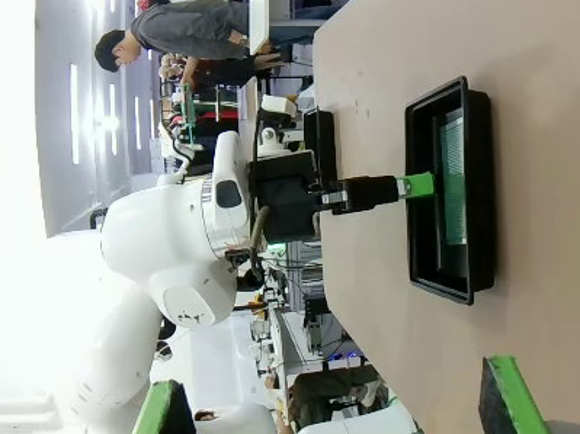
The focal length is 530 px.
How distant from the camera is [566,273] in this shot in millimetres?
326

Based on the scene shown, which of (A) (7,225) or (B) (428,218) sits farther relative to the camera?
(A) (7,225)

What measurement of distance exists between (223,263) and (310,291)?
228.0 centimetres

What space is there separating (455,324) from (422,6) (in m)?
0.343

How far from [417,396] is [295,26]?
71.50 inches

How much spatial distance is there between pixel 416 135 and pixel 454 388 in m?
0.273

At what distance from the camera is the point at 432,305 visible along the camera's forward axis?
0.574 metres

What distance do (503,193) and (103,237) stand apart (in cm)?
40.5

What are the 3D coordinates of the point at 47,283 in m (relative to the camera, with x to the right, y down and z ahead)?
(-2.053, 0.532, 4.094)

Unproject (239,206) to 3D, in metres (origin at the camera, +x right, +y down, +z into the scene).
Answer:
(-0.048, -0.010, 0.496)

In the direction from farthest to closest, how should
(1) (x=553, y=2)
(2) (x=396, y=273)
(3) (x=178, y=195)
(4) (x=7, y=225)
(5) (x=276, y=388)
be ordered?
(4) (x=7, y=225)
(5) (x=276, y=388)
(2) (x=396, y=273)
(3) (x=178, y=195)
(1) (x=553, y=2)

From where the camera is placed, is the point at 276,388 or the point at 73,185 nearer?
the point at 276,388

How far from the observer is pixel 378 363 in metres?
0.797

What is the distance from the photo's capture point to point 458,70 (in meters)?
0.464

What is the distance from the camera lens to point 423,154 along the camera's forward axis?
0.528m

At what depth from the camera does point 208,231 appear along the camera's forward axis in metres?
0.513

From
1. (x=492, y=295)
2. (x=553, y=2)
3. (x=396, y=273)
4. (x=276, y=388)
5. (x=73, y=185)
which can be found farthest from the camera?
(x=73, y=185)

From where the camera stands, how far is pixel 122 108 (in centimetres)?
683.5

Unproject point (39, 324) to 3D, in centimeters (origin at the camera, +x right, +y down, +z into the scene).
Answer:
(-216.6, 88.3, 412.0)

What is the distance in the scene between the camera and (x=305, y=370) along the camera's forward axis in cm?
282.0

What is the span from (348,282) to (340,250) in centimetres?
6.6

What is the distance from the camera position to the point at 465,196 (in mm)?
413

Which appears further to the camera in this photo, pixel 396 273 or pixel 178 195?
pixel 396 273
